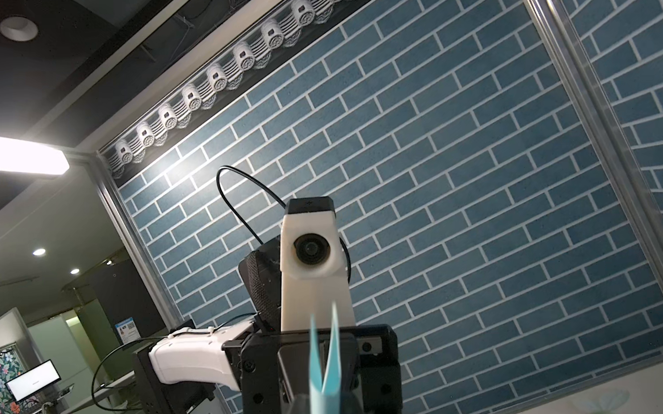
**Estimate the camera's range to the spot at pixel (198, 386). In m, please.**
It's 0.409 m away.

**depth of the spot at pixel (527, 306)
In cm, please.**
63.1 cm from the camera.

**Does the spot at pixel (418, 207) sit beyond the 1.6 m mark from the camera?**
no

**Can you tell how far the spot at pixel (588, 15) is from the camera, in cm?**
That's 54.6 cm.

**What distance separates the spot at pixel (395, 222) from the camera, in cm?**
Estimated at 65.4 cm.

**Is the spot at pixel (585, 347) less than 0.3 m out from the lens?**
no

